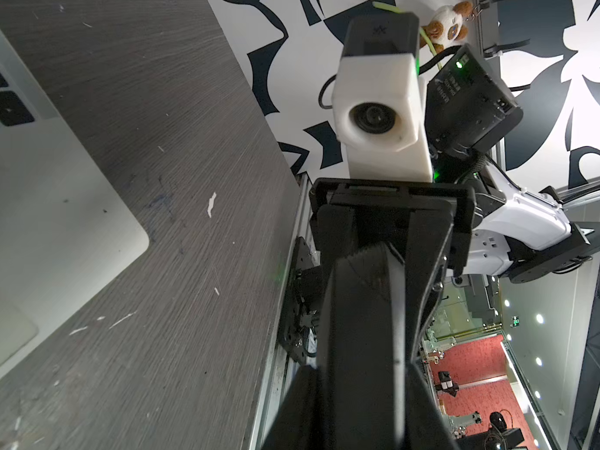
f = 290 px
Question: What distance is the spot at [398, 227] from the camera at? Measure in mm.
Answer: 156 millimetres

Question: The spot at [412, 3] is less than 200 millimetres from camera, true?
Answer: nope

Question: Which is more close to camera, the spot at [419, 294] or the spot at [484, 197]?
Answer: the spot at [419, 294]

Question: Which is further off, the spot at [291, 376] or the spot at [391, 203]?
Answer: the spot at [291, 376]

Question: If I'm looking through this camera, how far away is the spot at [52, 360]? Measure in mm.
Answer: 185 millimetres

